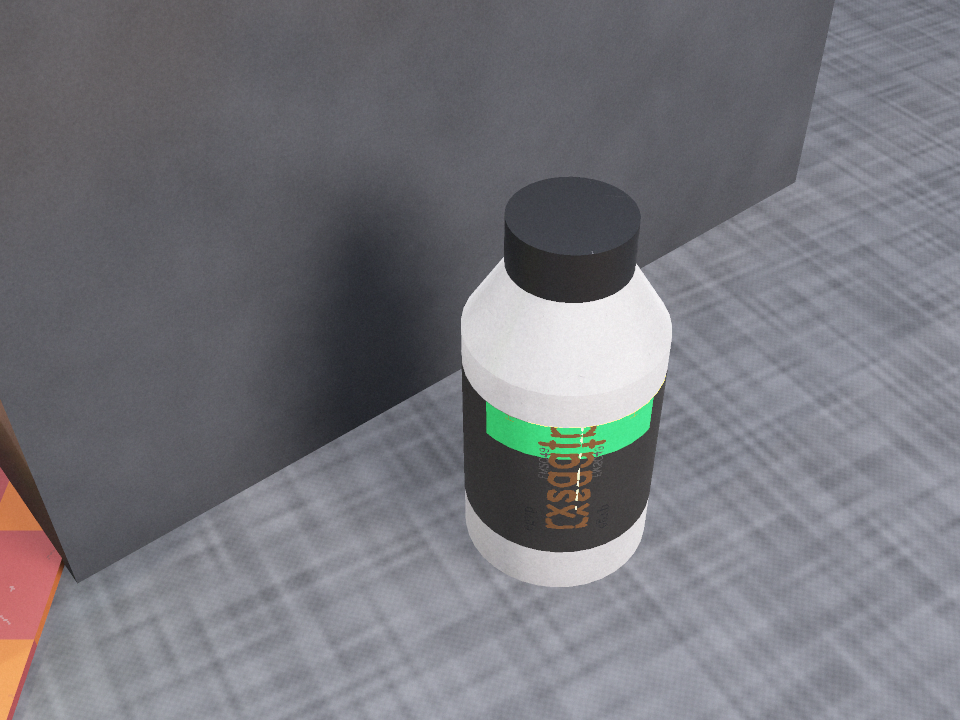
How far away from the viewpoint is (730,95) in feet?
1.23

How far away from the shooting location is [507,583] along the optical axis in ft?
0.97

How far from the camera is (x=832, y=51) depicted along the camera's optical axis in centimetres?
51.7

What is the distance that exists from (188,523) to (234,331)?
0.204 feet

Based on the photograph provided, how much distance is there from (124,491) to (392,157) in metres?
0.11

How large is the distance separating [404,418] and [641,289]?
112mm

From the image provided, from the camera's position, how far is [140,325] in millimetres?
265

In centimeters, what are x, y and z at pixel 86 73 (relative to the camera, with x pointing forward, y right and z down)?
(22.3, -7.9, -5.8)

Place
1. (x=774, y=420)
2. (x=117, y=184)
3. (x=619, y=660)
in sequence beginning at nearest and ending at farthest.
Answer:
(x=117, y=184) → (x=619, y=660) → (x=774, y=420)

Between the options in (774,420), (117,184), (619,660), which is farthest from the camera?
(774,420)

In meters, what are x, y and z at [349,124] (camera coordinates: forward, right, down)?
(0.274, -0.032, -0.058)

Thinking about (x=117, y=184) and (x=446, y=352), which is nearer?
(x=117, y=184)

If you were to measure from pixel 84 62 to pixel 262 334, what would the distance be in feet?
0.30

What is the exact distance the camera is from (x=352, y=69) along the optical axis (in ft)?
0.87

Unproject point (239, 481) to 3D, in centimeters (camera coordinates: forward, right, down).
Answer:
(31.8, -6.9, 3.5)

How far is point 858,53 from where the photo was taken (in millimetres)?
515

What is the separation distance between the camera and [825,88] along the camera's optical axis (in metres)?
0.49

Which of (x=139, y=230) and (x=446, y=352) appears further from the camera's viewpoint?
(x=446, y=352)

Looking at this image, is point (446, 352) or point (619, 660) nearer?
point (619, 660)

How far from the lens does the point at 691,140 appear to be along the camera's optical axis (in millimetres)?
375

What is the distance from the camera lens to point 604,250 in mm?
235

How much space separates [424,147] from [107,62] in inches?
3.66

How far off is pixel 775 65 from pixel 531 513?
7.78 inches
